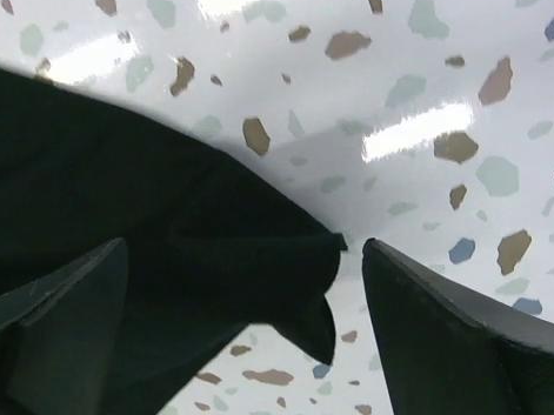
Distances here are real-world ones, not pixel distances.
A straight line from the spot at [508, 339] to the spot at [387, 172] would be 17 centimetres long.
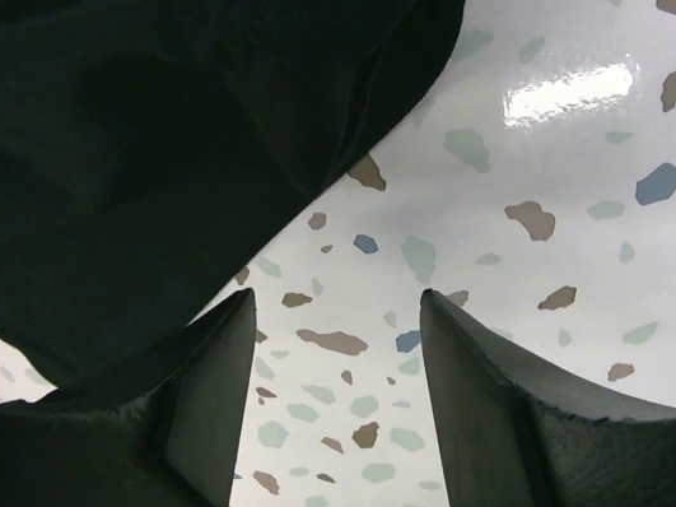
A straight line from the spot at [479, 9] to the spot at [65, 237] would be 19 centimetres long.
